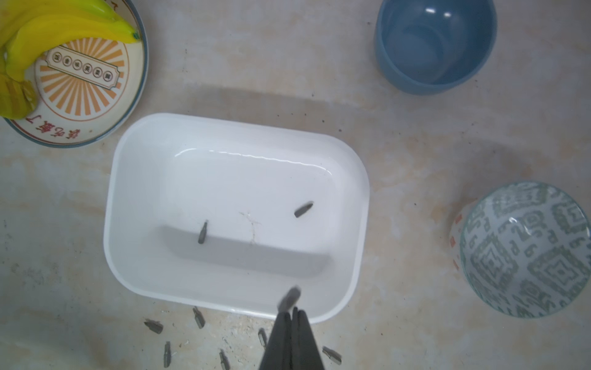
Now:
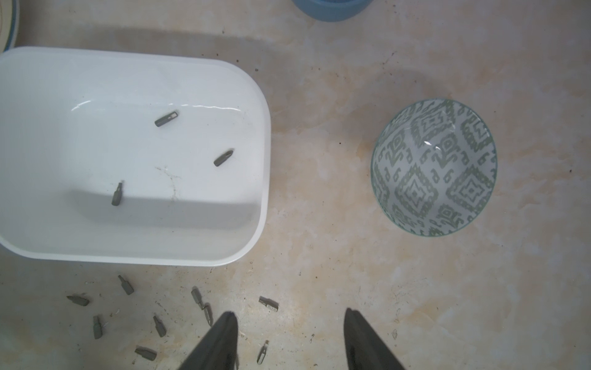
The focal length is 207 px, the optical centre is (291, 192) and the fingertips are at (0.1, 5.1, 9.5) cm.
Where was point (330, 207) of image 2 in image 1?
[400, 265]
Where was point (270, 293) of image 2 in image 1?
[334, 344]
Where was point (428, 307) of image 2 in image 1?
out of view
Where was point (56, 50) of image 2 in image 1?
[176, 116]
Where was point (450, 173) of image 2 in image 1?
[532, 248]
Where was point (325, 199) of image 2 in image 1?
[396, 257]
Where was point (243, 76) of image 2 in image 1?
[342, 147]
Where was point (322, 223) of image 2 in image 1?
[391, 280]
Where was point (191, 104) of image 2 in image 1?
[279, 159]
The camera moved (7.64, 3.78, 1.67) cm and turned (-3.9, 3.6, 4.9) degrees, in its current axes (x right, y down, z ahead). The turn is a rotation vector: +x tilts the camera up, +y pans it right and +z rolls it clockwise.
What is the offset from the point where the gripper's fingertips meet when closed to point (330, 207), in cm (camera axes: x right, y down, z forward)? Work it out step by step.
In image 1: (400, 265)
Lens distortion: small
Without the rotation = (400, 265) rotated by (3.9, -3.6, -4.9) degrees = (387, 239)
Parallax in x = 387 - 330 = 57 px
Pixels from centre = 387 - 291 = 96 px
Depth = (focal length × move right - pixels from centre × move ahead) / parallax = (207 × 7.64 - 96 × 1.67) / 57 = (1581.48 - 160.32) / 57 = 1421.16 / 57 = 24.9 cm
Right of the camera = (x - centre x) × depth / focal length = (330 - 291) × 24.9 / 207 = 4.7 cm
Down from the camera = (y - centre y) × depth / focal length = (207 - 192) × 24.9 / 207 = 1.8 cm
Offset = (right, down, depth) - fingertips = (4.7, 1.8, 24.9) - (0.1, 5.1, 9.5) = (4.6, -3.3, 15.4) cm
Between the fingers? no
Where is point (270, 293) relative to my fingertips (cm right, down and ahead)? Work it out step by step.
In image 1: (334, 344)
Lens distortion: small
Without the rotation = (334, 344) rotated by (3.9, -3.6, -4.9) degrees = (330, 318)
Parallax in x = 330 - 270 = 60 px
Pixels from centre = 330 - 291 = 39 px
Depth = (focal length × move right - pixels from centre × move ahead) / parallax = (207 × 7.64 - 39 × 1.67) / 60 = (1581.48 - 65.13) / 60 = 1516.35 / 60 = 25.3 cm
Right of the camera ≈ -2.6 cm
Down from the camera ≈ 11.3 cm
Offset = (right, down, depth) - fingertips = (-2.6, 11.3, 25.3) - (0.1, 5.1, 9.5) = (-2.7, 6.2, 15.8) cm
Between the fingers? no
